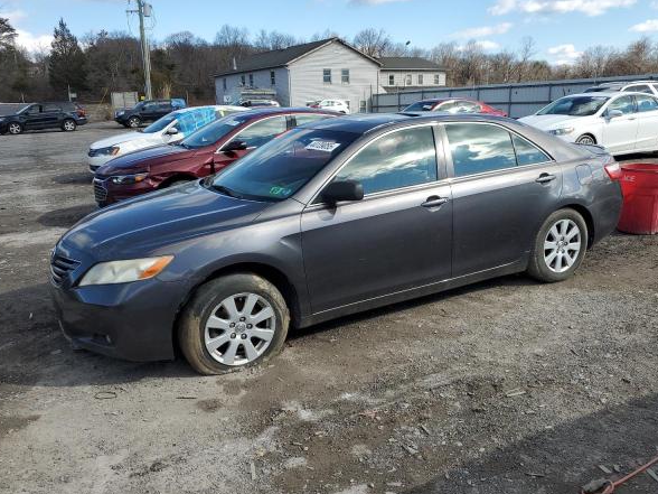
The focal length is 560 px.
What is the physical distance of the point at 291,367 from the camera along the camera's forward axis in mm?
3944

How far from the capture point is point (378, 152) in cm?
437

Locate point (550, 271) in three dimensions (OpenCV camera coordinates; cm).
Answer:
(205, 23, 526)

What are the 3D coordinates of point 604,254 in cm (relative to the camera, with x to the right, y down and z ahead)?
(306, 9, 629)

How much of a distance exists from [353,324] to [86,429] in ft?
7.03

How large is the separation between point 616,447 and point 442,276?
1888mm

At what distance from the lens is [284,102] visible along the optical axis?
54.2 metres

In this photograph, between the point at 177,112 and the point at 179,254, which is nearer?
the point at 179,254

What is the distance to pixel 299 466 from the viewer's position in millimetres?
2907

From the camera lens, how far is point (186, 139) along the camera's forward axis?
28.4 ft

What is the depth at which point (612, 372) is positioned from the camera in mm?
3735

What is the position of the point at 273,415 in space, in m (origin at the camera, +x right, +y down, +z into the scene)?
(-0.33, 1.00, 3.37)

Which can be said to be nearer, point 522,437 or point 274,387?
point 522,437

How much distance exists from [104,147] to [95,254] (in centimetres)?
924

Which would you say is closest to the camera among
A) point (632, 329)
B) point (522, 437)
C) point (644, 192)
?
point (522, 437)

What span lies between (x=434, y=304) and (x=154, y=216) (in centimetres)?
248

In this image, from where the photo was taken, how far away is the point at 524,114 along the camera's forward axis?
2983 cm

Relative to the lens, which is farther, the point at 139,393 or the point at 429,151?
the point at 429,151

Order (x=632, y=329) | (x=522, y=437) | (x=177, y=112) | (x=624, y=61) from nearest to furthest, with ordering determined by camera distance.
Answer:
(x=522, y=437) → (x=632, y=329) → (x=177, y=112) → (x=624, y=61)

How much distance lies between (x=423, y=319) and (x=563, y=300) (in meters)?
1.33

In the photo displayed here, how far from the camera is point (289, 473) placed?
286cm

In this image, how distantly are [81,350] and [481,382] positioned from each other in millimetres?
2949

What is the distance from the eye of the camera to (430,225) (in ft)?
14.4
